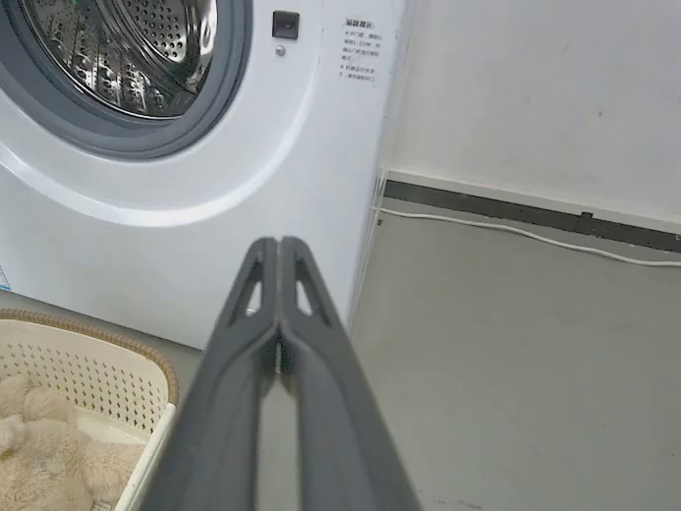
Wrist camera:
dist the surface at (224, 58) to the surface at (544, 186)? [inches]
roughly 30.3 in
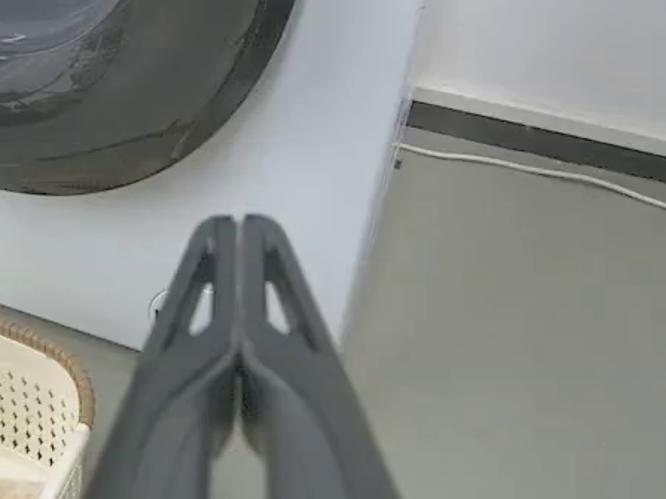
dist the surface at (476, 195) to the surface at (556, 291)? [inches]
roughly 7.0 in
